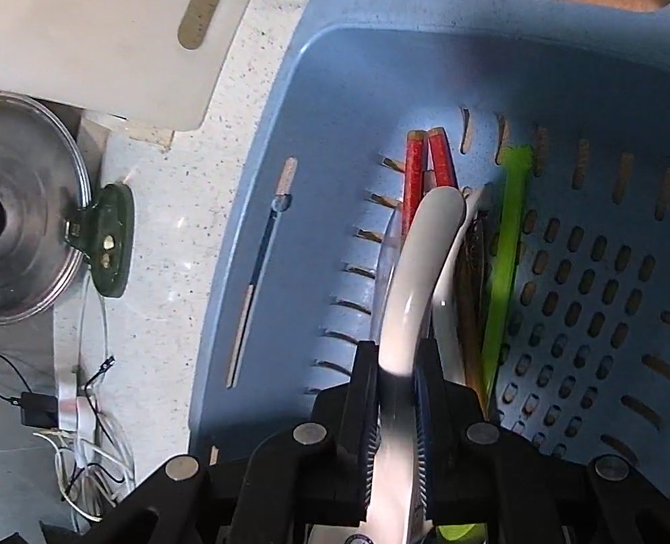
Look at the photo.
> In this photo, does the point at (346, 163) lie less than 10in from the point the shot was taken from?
yep
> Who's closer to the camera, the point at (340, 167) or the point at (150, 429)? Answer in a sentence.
Of the two, the point at (340, 167) and the point at (150, 429), the one nearest the camera is the point at (340, 167).
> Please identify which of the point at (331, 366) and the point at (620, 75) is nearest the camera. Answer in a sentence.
Looking at the point at (331, 366) and the point at (620, 75), what sits nearer the lens is the point at (620, 75).
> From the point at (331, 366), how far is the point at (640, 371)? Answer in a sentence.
A straight line from the point at (331, 366) to the point at (640, 371) would be 5.8in long.
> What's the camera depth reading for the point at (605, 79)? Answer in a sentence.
The range from the camera to the point at (605, 79) is 3.2in.
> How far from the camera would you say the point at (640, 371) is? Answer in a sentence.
The point at (640, 371) sits 4.8in from the camera.
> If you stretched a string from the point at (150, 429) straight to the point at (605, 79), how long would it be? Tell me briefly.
Straight-line distance, the point at (150, 429) to the point at (605, 79): 18.8in.
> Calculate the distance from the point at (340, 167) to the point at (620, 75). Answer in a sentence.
The actual distance between the point at (340, 167) and the point at (620, 75) is close to 4.7in.
